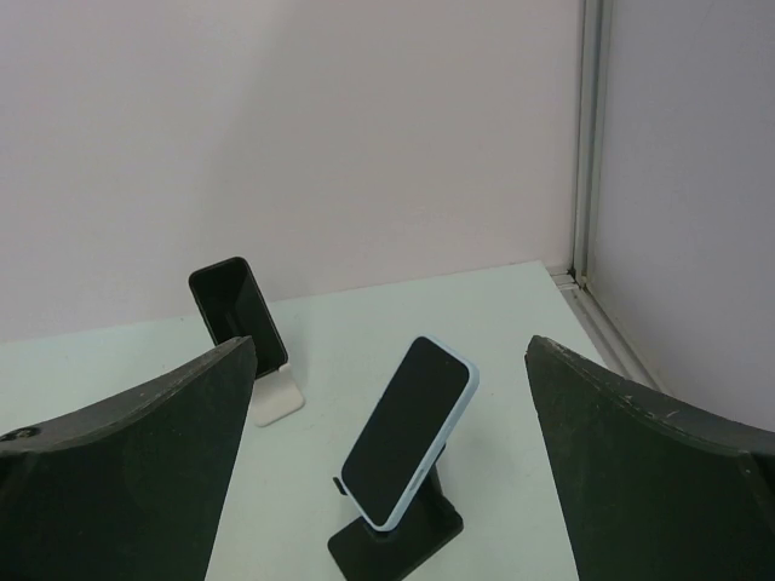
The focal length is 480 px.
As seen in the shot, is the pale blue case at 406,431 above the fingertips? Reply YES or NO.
NO.

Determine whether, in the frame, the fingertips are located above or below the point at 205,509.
In the frame, the fingertips are above the point at 205,509.

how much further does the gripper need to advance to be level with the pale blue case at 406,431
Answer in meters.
Close to 0.068 meters.

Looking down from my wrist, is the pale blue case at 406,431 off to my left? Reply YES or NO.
NO

